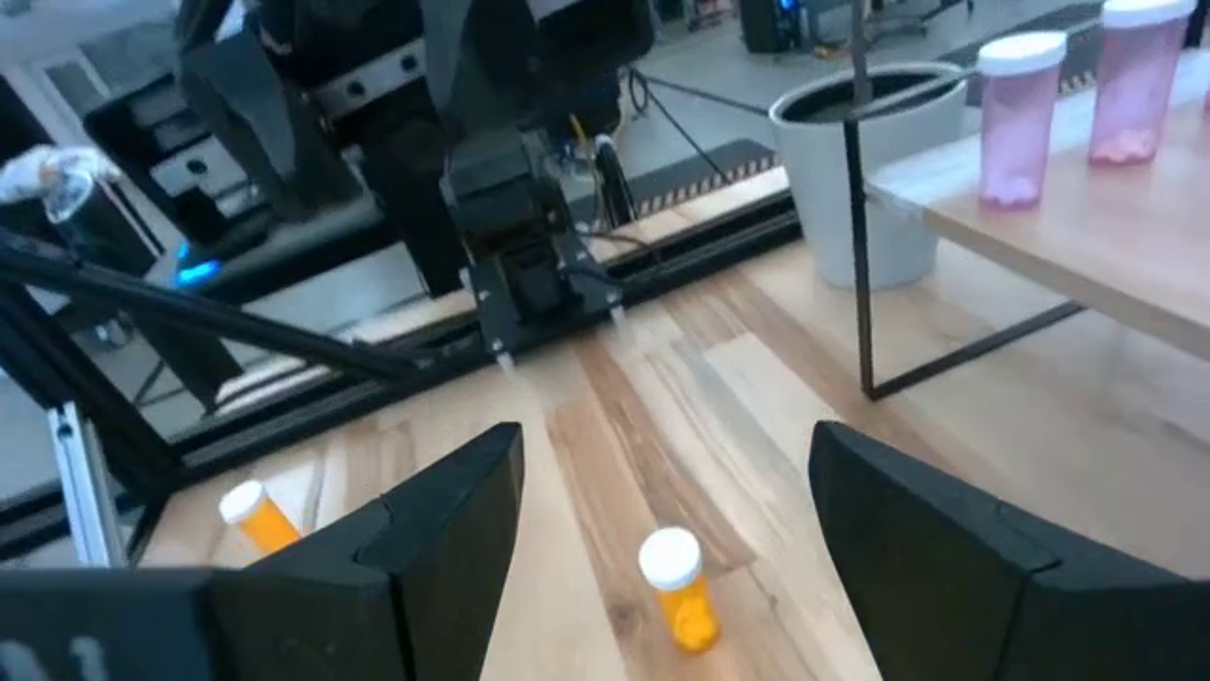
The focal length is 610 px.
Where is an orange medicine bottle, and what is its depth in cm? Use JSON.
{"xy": [670, 555], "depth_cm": 26.1}
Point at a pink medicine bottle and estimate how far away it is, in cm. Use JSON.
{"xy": [1018, 57], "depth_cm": 21.7}
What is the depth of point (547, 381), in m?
0.507
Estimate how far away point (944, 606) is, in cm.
7.0
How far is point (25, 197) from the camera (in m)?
3.034
